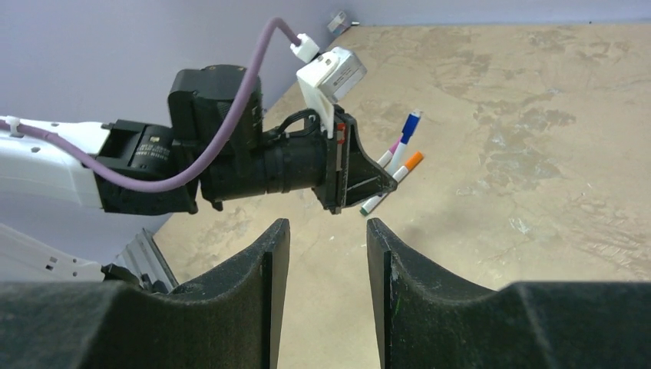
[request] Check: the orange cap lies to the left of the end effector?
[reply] No
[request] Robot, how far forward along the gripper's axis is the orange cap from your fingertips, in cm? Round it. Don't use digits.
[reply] Twenty-six centimetres
